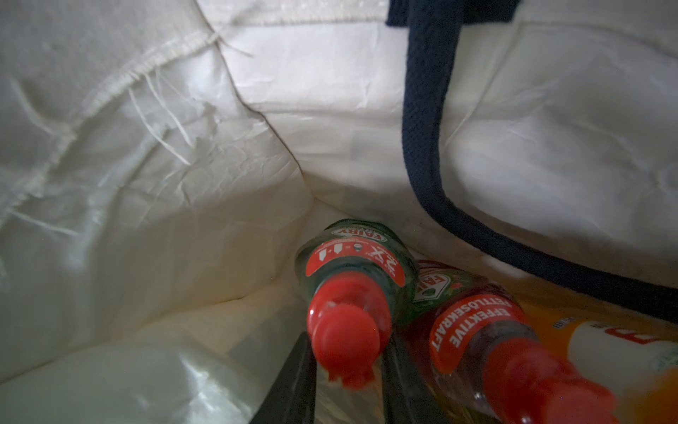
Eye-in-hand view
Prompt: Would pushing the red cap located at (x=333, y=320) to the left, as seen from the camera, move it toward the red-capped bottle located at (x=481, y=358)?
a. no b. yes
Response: a

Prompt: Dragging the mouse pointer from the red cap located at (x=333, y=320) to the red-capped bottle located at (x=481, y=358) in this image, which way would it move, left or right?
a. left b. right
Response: b

